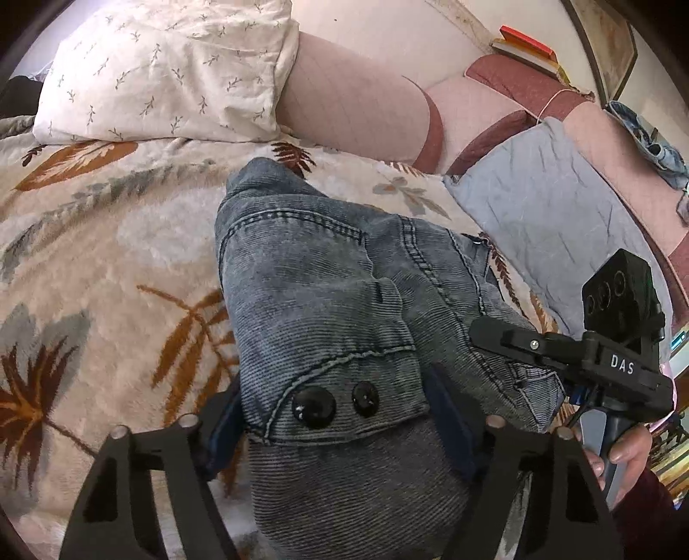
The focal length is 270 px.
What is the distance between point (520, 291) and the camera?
398 mm

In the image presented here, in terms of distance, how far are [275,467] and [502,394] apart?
0.119 metres

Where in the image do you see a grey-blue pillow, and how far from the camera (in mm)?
(538,207), 422 mm

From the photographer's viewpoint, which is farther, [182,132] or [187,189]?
[182,132]

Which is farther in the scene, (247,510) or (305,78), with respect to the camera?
(305,78)

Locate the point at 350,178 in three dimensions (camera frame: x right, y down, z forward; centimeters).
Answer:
(1.5, -16.4, 34.4)

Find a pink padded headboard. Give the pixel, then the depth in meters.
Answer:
(353,104), 0.387 meters

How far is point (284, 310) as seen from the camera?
10.2cm

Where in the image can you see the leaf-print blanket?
(108, 241)

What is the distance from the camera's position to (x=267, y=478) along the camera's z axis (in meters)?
0.076

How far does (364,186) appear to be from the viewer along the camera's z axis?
34.5cm

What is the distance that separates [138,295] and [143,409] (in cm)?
6.8

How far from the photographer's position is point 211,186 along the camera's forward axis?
8.00 inches

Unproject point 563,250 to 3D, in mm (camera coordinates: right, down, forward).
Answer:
(456, -94, 390)

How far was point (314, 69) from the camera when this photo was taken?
318 millimetres

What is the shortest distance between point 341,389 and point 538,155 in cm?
66.1

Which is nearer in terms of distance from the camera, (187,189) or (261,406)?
(261,406)

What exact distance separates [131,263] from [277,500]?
0.157 meters

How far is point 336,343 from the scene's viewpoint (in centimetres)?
9.9

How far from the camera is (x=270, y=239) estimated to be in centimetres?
12.2

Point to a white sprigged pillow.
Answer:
[164,69]
